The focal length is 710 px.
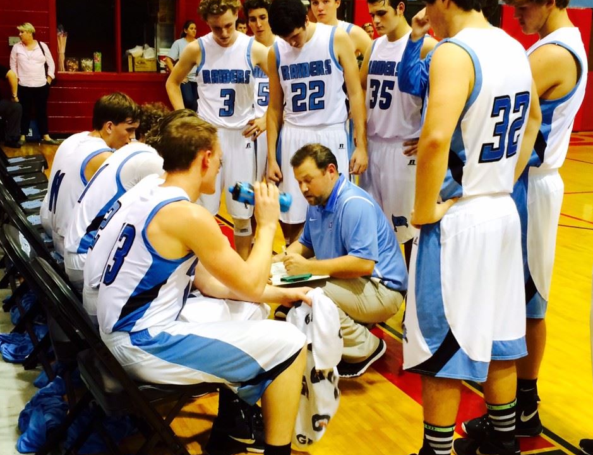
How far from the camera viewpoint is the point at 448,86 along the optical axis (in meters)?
2.25

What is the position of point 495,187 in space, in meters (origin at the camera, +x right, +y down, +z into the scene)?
(0.70, -0.14, 2.46)

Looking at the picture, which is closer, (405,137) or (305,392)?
(305,392)

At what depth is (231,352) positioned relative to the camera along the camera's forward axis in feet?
8.11

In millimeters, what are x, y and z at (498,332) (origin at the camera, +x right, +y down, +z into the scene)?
(731, 380, 2551)

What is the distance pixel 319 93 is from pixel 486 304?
242 centimetres

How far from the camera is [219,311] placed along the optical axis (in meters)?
2.81

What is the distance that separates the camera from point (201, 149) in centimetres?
256

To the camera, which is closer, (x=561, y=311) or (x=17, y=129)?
(x=561, y=311)

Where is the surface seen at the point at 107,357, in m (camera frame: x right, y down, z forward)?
(-0.63, 0.43, 2.36)

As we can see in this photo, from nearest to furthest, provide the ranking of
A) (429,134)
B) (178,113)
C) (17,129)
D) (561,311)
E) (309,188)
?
(429,134)
(178,113)
(309,188)
(561,311)
(17,129)

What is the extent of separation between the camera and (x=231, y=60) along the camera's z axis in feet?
16.4

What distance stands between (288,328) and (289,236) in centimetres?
245

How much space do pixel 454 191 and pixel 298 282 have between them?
1294mm

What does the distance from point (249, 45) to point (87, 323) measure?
2.99m

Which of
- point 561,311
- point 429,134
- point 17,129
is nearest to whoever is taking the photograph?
point 429,134

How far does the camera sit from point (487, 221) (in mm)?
2448

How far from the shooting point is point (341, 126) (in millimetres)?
4684

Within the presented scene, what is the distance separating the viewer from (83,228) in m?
3.50

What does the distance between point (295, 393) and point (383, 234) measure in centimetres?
144

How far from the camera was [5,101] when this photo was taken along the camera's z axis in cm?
1124

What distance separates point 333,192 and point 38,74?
911cm

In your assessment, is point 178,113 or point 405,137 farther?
point 405,137
